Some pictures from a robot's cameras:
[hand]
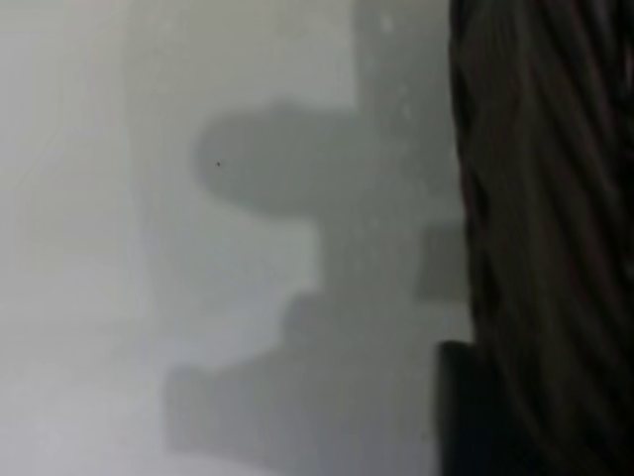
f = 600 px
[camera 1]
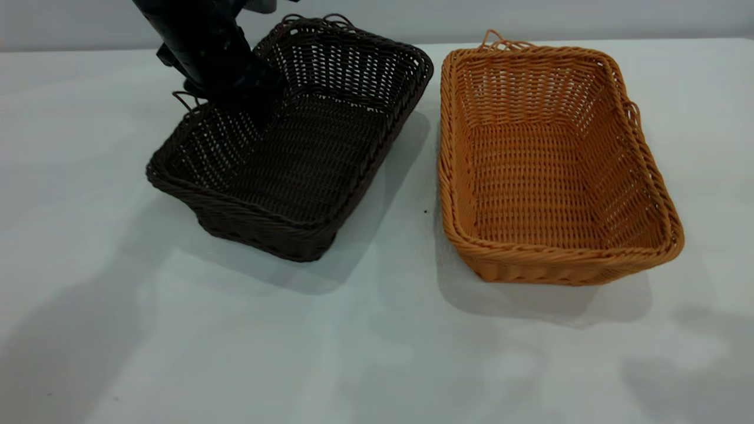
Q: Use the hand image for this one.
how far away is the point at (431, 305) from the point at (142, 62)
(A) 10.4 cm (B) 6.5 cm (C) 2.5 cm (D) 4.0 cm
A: A
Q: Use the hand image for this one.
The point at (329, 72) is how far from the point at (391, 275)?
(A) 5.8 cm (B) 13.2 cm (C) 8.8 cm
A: A
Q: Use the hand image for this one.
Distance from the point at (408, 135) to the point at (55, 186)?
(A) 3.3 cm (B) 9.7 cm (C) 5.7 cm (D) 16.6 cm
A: B
